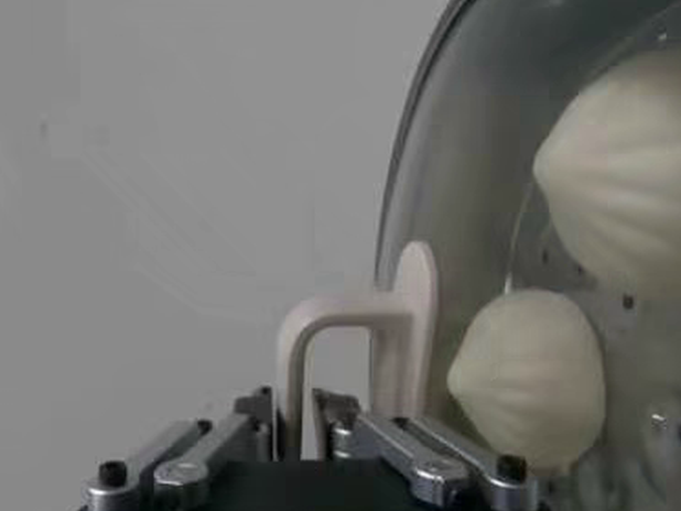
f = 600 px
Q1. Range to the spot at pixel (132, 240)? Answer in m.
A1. approx. 0.471 m

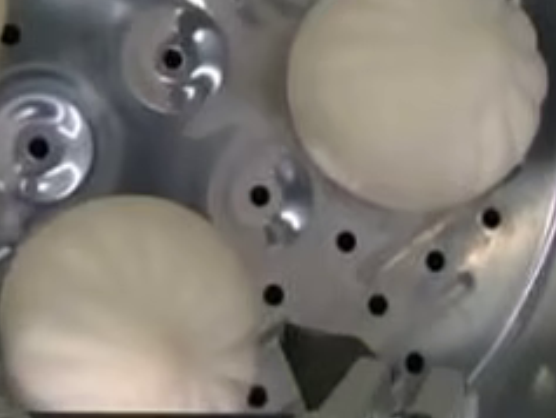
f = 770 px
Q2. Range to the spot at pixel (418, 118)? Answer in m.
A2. approx. 0.225 m

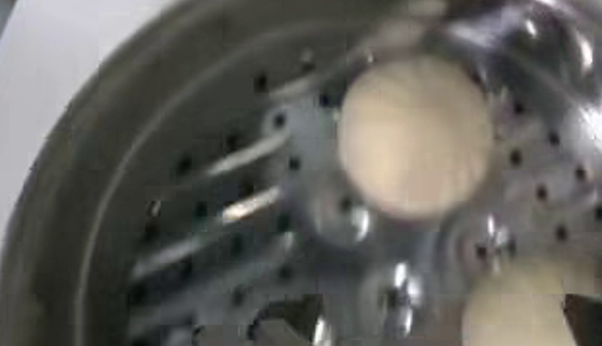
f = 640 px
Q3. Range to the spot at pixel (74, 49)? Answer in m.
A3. approx. 0.482 m

